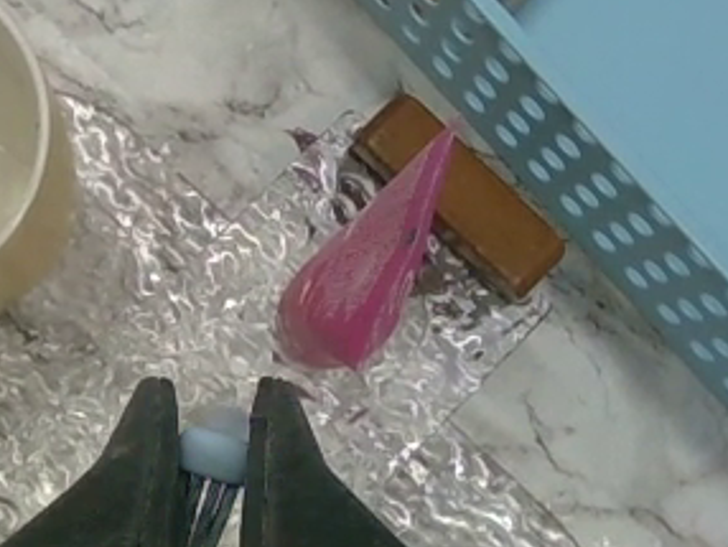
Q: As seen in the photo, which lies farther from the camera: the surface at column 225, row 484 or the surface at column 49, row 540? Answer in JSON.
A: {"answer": "surface at column 225, row 484"}
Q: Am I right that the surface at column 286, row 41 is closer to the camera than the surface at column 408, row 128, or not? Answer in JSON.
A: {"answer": false}
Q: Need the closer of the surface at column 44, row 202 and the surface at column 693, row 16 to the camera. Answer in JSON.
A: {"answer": "surface at column 44, row 202"}
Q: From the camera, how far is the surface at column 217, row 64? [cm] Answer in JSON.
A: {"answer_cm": 33.2}
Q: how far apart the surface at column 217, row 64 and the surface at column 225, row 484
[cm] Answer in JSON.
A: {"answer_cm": 23.3}
